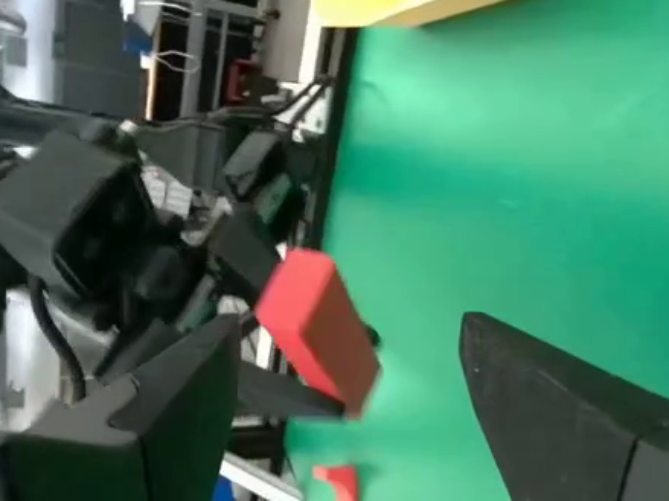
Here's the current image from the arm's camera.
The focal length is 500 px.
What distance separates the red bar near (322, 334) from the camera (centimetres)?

14.4 centimetres.

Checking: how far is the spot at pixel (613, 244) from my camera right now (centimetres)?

23.1 centimetres.

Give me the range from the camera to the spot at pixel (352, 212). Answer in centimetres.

48.9 centimetres.

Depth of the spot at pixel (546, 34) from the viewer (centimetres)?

27.5 centimetres.

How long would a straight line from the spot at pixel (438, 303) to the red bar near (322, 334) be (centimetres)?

22.0 centimetres.

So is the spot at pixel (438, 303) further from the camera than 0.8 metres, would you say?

Nope.

